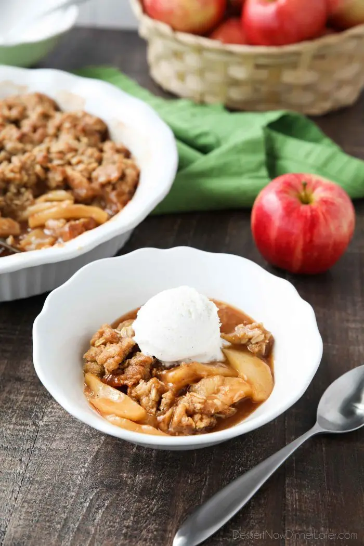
> The white dish located at (140,286): how long?
A) 17.6 centimeters B) 34.9 centimeters
A) 17.6 centimeters
> Straight-line distance, the sliced baked apple located at (194,373) to the apple crisp in bowl located at (177,349)?
1.8 centimeters
> how long is the apple crisp in bowl located at (177,349)
A) 9.3 centimeters B) 17.3 centimeters C) 32.1 centimeters
B) 17.3 centimeters
